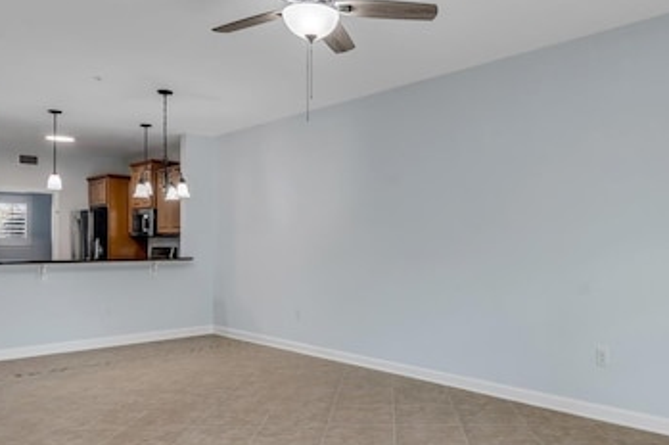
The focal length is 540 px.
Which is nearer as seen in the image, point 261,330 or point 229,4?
point 229,4

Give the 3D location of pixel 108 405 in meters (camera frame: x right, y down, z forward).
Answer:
(-1.72, 1.43, 4.40)

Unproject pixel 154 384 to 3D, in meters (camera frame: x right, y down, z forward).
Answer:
(-1.57, 1.45, 5.00)

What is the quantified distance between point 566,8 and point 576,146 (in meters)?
0.98

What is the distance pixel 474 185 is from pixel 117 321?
4.81m

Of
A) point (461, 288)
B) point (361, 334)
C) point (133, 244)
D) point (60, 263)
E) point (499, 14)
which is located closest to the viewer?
point (499, 14)

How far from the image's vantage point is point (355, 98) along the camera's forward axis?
5584mm

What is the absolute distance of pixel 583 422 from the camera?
352cm

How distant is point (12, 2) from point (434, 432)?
376 centimetres

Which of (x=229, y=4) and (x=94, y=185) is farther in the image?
(x=94, y=185)

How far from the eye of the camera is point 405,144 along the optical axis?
5076mm

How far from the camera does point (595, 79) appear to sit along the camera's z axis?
3.69m

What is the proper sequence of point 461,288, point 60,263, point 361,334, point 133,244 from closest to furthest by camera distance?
1. point 461,288
2. point 361,334
3. point 60,263
4. point 133,244

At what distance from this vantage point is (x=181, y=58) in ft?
14.9

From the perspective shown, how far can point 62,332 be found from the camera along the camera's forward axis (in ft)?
21.6

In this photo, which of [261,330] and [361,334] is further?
[261,330]

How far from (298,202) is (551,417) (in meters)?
3.62

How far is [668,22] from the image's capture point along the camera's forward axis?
3.33 m

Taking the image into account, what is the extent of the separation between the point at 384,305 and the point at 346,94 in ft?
7.00

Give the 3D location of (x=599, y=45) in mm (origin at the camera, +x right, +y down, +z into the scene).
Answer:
(1900, -1267, 3688)

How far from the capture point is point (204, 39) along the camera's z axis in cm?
411

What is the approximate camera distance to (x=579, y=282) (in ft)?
12.2

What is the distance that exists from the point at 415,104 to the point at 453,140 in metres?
0.59
